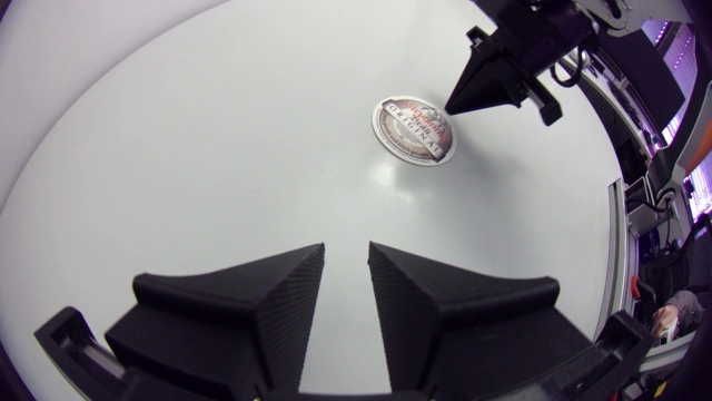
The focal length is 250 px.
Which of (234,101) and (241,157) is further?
(234,101)

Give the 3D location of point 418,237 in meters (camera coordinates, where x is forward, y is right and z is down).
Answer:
(0.205, 0.064, 0.048)

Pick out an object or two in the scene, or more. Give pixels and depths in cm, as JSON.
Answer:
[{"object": "coaster", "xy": [414, 129], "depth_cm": 26.4}]

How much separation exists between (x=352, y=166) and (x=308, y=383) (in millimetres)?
188

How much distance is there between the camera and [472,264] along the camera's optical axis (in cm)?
19.8

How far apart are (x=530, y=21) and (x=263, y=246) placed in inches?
11.30

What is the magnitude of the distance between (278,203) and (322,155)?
0.200 feet

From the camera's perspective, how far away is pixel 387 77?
0.304 m

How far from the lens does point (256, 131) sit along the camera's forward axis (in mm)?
238

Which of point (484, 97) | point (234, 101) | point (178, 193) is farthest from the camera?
point (234, 101)

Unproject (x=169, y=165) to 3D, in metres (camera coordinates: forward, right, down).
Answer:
(0.207, -0.173, -0.016)

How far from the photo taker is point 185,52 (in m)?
0.298

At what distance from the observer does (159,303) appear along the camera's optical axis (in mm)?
40

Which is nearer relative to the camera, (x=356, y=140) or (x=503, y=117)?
(x=356, y=140)

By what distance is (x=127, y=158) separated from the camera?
20.3cm

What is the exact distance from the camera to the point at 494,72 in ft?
0.621

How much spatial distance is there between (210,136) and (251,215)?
100 mm

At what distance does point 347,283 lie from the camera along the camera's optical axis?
0.593ft
